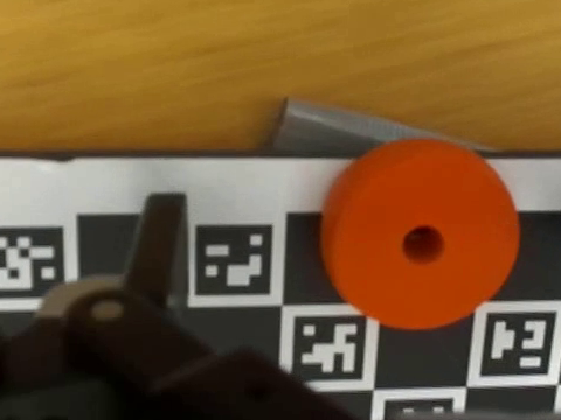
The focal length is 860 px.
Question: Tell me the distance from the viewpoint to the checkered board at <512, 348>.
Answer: 18.1 centimeters

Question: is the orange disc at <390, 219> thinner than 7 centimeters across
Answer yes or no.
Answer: yes

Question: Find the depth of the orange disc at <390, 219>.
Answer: 16.1 centimeters

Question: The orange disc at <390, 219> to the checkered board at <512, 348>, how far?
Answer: 4.6 centimeters

